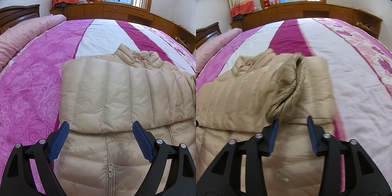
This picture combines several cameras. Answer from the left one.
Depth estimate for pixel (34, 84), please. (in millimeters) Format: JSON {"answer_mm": 243}
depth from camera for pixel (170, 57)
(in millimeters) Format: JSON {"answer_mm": 357}
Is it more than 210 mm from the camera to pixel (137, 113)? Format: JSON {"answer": false}
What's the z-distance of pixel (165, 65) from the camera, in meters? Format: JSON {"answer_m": 0.262}
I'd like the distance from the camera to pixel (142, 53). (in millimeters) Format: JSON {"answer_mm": 300}
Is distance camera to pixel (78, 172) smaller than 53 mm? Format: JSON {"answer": false}
